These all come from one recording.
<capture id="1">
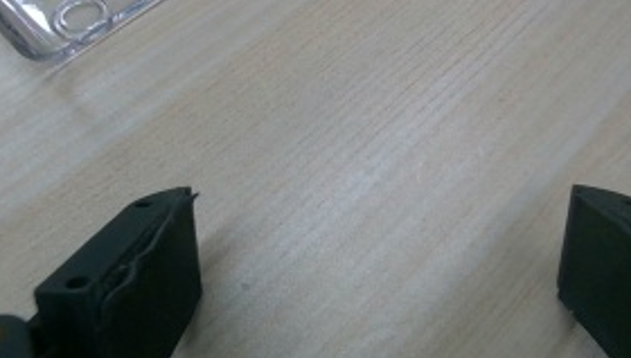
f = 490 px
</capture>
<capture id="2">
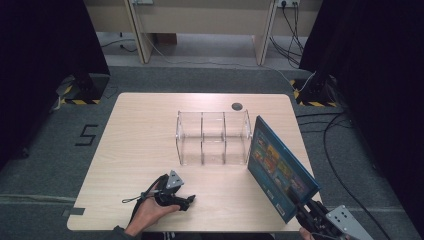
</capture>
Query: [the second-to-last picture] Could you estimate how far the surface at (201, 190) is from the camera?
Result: 123 millimeters.
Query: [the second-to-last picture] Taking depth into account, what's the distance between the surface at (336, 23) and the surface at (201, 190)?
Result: 64 millimeters.
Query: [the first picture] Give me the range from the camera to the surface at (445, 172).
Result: 122 millimeters.
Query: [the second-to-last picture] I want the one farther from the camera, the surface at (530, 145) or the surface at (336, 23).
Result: The surface at (336, 23).
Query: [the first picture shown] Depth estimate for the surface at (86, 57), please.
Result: 144 millimeters.
